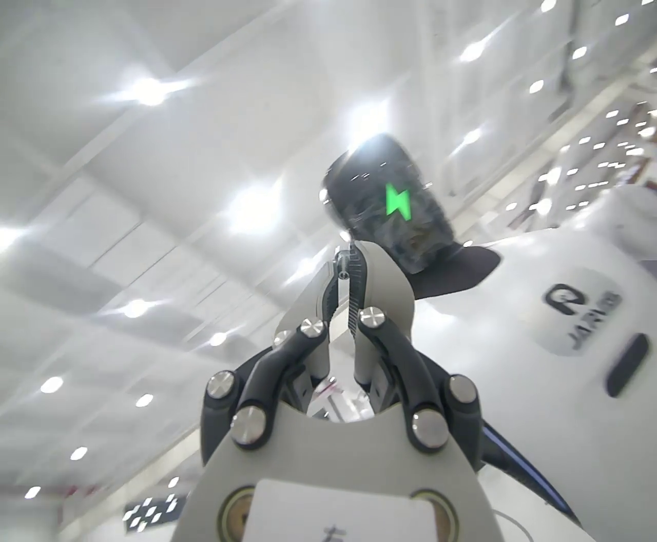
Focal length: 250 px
* **depth order the spot at pixel (x=330, y=181) vs the spot at pixel (x=202, y=302) - farther:** spot at pixel (x=202, y=302)
* **the spot at pixel (x=159, y=196) camera range (metres):** 3.3
* **the spot at pixel (x=209, y=253) depth estimate (metres):** 4.1
* **the spot at pixel (x=534, y=114) z-depth (metres):** 4.4
* **the spot at pixel (x=96, y=375) depth from viewpoint (metres):** 4.3
* **the spot at pixel (x=83, y=188) depth value (metres):** 2.9
* **3D distance between the spot at pixel (x=96, y=375) and the spot at pixel (x=83, y=188) (metres):** 3.7
